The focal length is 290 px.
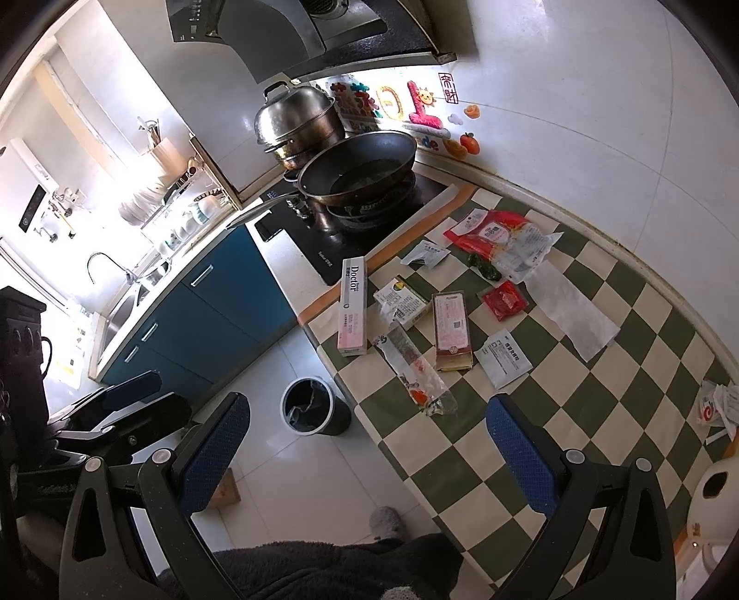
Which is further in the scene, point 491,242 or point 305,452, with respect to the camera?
point 305,452

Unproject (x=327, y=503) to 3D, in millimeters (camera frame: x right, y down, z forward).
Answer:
(-193, 840, 1072)

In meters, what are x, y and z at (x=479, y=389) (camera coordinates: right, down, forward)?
(0.168, 0.116, 0.411)

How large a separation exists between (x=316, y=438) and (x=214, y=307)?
0.796 meters

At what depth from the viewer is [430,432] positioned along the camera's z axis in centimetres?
40.3

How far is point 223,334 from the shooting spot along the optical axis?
4.497ft

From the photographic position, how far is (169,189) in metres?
0.888

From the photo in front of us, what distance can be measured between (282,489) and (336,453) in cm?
35.1

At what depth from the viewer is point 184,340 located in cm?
124.5

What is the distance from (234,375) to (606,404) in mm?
1776

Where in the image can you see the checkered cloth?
(530, 415)

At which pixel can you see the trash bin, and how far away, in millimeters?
(310,406), 1158 millimeters

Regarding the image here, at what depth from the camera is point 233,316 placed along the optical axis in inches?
52.54

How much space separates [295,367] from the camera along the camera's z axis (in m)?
1.503

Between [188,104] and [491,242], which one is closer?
[491,242]

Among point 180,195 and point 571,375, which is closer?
point 571,375

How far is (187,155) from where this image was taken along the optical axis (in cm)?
92.7

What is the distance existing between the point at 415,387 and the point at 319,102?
86.9 cm

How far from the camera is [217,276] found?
1.151 m
